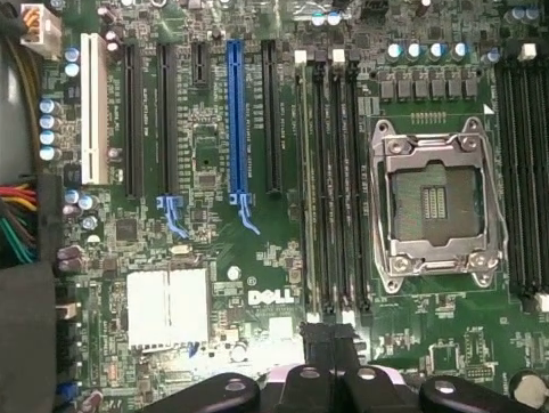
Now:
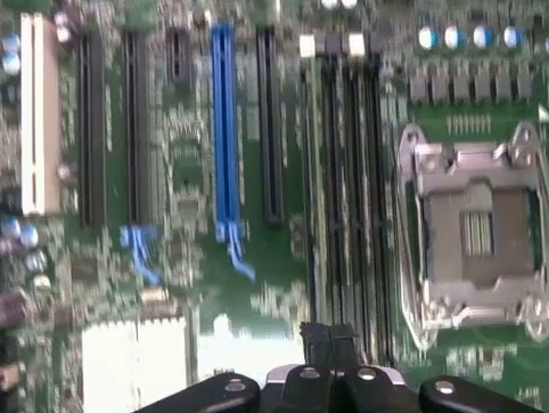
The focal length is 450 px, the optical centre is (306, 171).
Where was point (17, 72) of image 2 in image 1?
[76, 76]
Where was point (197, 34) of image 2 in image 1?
[215, 46]
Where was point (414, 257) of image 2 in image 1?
[383, 221]
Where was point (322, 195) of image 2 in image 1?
[312, 172]
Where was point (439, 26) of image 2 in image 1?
[405, 41]
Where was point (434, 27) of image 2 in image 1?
[401, 41]
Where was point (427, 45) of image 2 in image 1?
[395, 55]
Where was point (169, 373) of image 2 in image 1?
[194, 310]
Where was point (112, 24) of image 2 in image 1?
[148, 38]
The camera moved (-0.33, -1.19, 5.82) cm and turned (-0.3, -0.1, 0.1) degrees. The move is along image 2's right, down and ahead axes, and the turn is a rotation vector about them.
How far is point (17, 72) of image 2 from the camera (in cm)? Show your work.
Same point in image 1: (76, 76)
Lens distortion: small
Corrected for the turn = (76, 76) rotated by (0.3, 0.1, -0.1) degrees = (77, 74)
Shift in x = 77 - 17 = 60 px
Pixels from centre = 77 - 306 = -229 px
Depth = (focal length * move right - pixels from centre * move ahead) / shift = (450 * (-0.33) - (-229) * 5.82) / 60 = (-148.5 - (-1332.78)) / 60 = 1184.28 / 60 = 19.7 cm
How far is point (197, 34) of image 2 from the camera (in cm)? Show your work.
Same point in image 1: (215, 46)
Lens distortion: small
Corrected for the turn = (215, 46) rotated by (0.3, 0.1, -0.1) degrees = (215, 44)
Shift in x = 215 - 197 = 18 px
Pixels from centre = 215 - 306 = -91 px
Depth = (focal length * move right - pixels from centre * move ahead) / shift = (450 * (-0.33) - (-91) * 5.82) / 18 = (-148.5 - (-529.62)) / 18 = 381.12 / 18 = 21.2 cm
